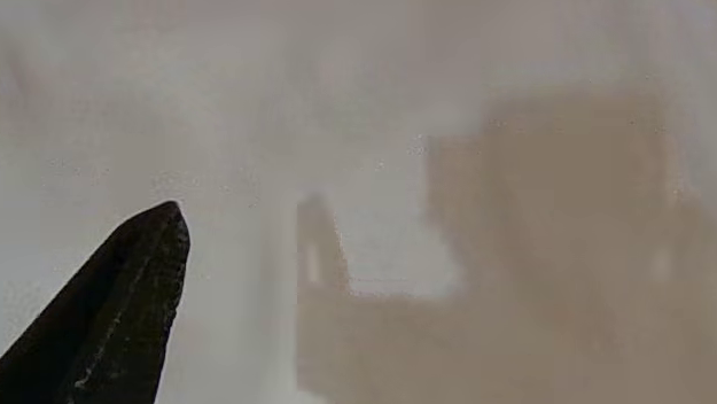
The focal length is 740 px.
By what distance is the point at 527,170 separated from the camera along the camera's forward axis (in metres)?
0.215

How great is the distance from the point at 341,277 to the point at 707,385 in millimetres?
111

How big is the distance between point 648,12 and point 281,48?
117 millimetres

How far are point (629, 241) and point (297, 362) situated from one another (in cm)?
10.3

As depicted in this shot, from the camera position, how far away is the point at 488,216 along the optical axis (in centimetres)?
21.4

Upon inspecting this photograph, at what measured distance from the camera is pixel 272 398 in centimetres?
21.8

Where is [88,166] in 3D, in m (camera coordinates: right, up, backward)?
(-0.087, 0.011, -0.249)

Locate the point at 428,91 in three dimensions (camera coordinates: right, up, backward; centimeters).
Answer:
(2.2, 3.3, -22.6)

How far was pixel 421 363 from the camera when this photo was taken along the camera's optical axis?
8.36 inches

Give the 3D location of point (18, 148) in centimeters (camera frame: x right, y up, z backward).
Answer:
(-11.2, 1.7, -25.4)

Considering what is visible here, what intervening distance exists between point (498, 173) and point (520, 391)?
0.210 ft

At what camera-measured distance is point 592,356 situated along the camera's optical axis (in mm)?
206

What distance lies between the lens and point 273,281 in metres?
0.223

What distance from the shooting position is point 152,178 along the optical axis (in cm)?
24.3

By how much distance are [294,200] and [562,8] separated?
10.2 cm

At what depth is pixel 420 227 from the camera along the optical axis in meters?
0.217

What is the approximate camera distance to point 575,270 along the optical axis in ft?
0.684

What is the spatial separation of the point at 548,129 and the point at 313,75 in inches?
3.00
